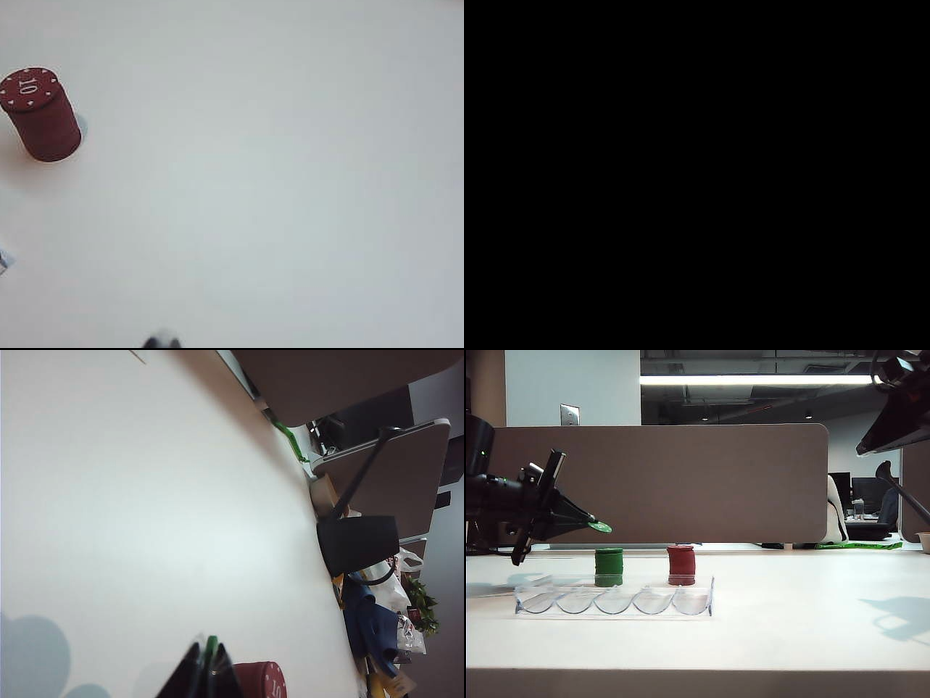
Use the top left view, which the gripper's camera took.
From where the camera sits, does the table at (315, 134) lie nearer than point (59, 55)? Answer yes or no.
Yes.

Say how far the table at (315, 134) is from point (65, 276). Measure in m. Round it.
Around 0.19 meters.

Which is the more distant of point (110, 16) and point (274, 232)?
Point (110, 16).

Point (22, 223) is how far from the camera in m? Round it.
Around 0.32 meters.

